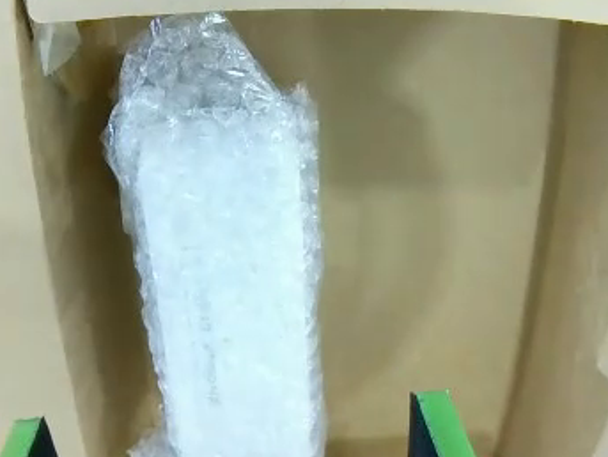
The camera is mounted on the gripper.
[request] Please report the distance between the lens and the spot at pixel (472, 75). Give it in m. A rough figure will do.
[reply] It's 0.25 m away.
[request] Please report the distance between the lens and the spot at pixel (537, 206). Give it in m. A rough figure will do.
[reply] It's 0.27 m away.
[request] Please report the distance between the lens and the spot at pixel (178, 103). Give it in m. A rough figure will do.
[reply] It's 0.17 m away.
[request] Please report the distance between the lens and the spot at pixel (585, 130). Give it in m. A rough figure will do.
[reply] It's 0.23 m away.
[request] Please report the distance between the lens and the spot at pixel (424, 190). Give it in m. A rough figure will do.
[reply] It's 0.26 m away.
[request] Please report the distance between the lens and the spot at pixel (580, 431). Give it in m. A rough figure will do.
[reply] It's 0.23 m away.
